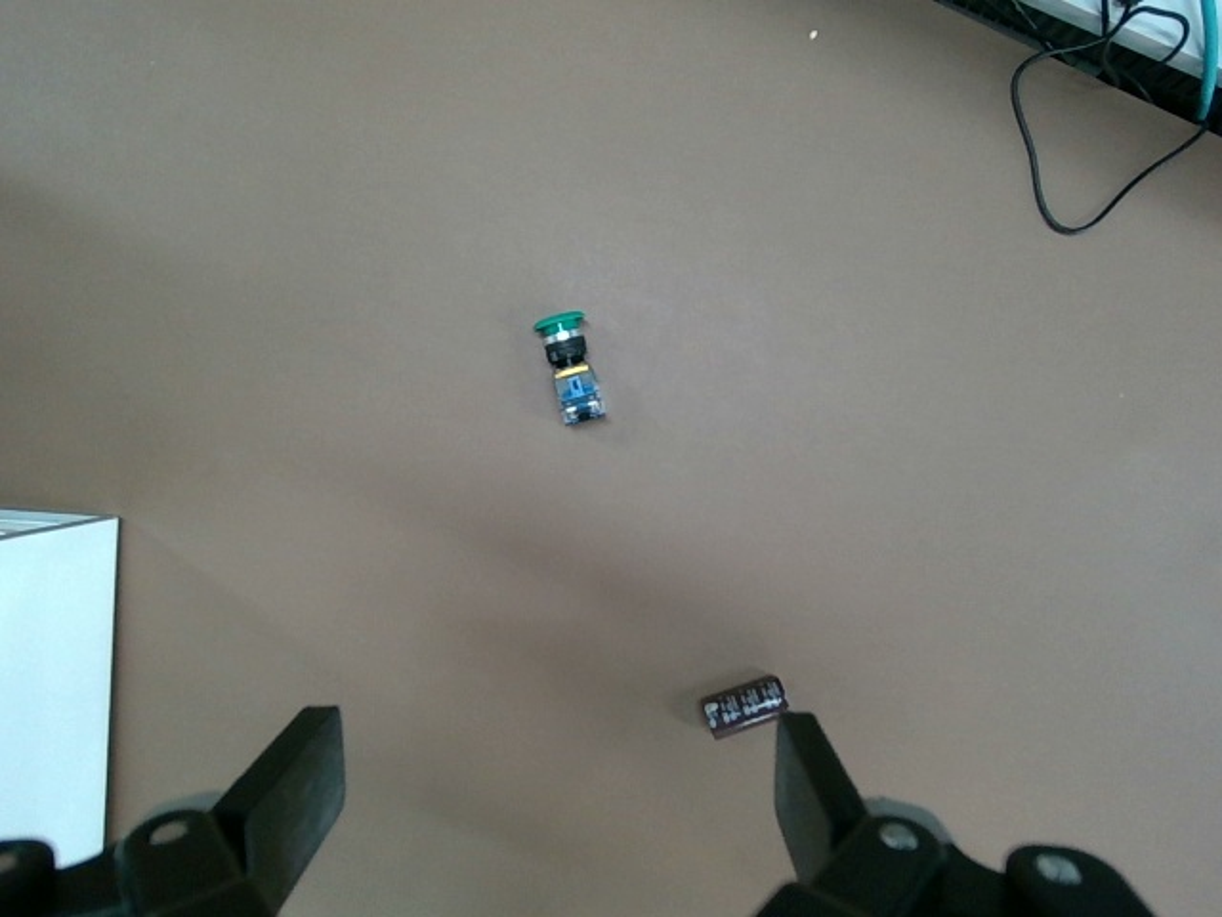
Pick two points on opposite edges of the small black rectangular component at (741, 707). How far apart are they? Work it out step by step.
True size ~ 6.1 cm
Edges: (705, 720), (783, 693)
Size in pixels = sqrt((783 - 705)**2 + (720 - 693)**2) = 83 px
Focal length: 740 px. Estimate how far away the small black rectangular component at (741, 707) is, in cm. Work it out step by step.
Depth = focal length * true size / size in pixels = 740 * 6.1 / 83 = 54.4 cm
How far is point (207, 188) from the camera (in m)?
0.55
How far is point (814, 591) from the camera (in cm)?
56.3
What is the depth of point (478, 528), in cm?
56.6
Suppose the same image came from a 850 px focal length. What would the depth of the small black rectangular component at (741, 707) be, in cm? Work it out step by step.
Depth = focal length * true size / size in pixels = 850 * 6.1 / 83 = 62.5 cm
